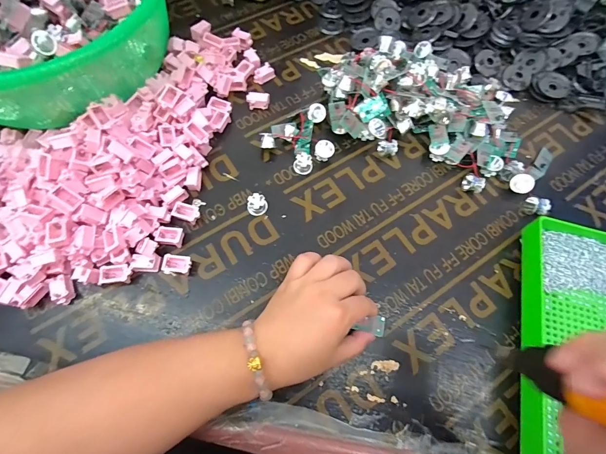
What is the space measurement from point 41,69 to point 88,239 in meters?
0.162

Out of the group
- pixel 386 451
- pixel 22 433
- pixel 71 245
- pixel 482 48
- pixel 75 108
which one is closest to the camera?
pixel 22 433

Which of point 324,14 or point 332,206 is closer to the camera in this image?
point 332,206

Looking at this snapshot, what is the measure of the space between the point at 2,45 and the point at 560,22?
728 millimetres

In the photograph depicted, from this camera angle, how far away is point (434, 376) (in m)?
0.319

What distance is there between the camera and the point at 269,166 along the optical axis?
0.404 meters

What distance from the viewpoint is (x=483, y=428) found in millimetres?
304

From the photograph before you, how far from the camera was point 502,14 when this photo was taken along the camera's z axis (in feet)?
1.640

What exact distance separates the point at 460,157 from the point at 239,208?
281 mm

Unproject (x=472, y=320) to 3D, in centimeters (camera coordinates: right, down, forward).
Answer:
(18.2, 10.1, 34.1)

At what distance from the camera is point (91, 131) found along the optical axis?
34.3cm

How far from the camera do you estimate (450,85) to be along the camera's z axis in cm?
41.7

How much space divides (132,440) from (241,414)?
91mm

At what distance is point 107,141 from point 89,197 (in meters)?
0.062

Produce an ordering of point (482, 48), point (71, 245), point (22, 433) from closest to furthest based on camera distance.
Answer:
point (22, 433) < point (71, 245) < point (482, 48)

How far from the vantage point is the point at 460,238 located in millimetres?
377

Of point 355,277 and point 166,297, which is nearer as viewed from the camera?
point 355,277

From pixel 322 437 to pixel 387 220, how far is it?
0.237 m

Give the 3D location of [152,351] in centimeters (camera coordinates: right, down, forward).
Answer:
(-13.1, 10.8, 27.4)

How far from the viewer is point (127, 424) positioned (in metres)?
0.244

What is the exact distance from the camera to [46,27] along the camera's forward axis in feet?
1.170

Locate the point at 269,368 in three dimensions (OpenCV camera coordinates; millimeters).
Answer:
(-27, 115, 257)
